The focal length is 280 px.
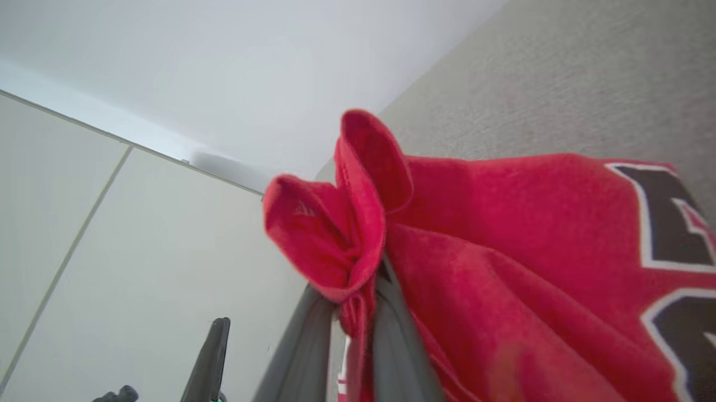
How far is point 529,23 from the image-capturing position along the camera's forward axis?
23.8 centimetres

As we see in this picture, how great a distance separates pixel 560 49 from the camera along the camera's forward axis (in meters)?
0.196

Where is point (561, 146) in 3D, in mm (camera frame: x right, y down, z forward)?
(131, -50, 172)

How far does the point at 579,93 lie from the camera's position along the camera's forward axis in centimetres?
17.1

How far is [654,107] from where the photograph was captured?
0.425 ft

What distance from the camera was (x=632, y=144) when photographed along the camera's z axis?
0.443 ft

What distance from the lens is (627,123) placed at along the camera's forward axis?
0.458ft

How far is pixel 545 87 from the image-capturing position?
0.649ft

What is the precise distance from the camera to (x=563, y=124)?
17.5 cm

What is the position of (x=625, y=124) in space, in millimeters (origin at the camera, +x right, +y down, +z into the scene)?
(144, -54, 141)

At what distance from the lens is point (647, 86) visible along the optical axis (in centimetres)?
13.5
